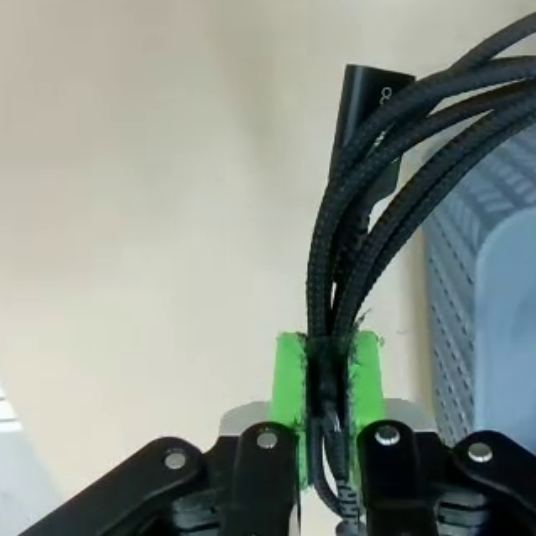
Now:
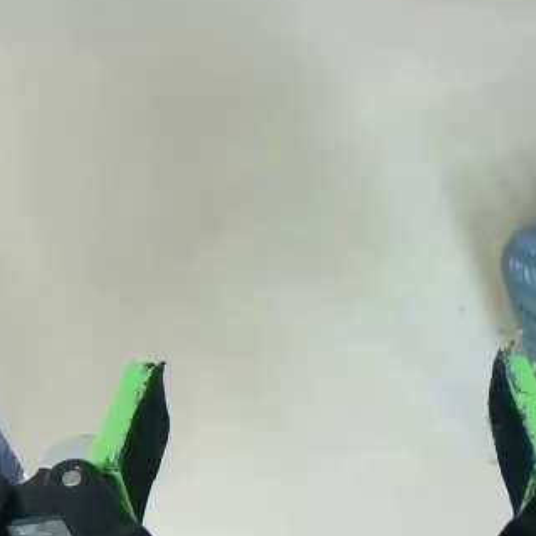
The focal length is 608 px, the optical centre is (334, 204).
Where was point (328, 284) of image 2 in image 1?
[258, 142]
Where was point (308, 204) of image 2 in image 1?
[258, 64]
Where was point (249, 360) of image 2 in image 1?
[170, 195]
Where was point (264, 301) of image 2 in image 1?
[196, 145]
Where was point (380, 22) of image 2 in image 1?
out of view
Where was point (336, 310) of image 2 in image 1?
[261, 167]
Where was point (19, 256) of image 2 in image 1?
out of view
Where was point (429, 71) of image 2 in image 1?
out of view
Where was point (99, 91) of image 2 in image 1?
out of view
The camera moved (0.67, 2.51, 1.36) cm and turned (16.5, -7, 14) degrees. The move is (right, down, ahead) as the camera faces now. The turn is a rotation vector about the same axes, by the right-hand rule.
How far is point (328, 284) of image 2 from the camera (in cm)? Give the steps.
In image 1: (258, 142)
Lens distortion: small
Without the rotation = (258, 142) rotated by (-16.5, 7, -14) degrees = (341, 328)
Shift in y = 328 - 284 = 44 px
Pixels from centre = 328 - 204 = 124 px
Depth = (focal length * move down - pixels from centre * move ahead) / shift = (608 * 2.51 - 124 * 1.36) / 44 = (1526.08 - 168.64) / 44 = 1357.44 / 44 = 30.9 cm
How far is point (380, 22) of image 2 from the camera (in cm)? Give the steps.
In image 1: out of view, so can't triangulate
Depth ~ 30.4 cm
